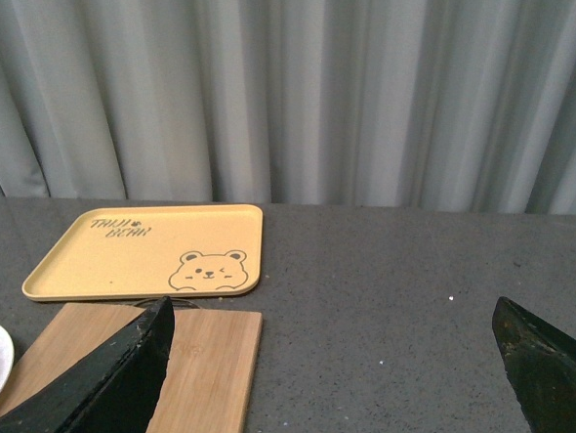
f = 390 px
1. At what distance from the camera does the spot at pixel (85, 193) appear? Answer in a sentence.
In this image, the depth of the spot at pixel (85, 193) is roughly 29.0 inches.
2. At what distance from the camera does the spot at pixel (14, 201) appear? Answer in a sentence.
In this image, the depth of the spot at pixel (14, 201) is roughly 29.6 inches.
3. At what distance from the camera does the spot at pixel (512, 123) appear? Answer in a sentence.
In this image, the depth of the spot at pixel (512, 123) is roughly 25.5 inches.
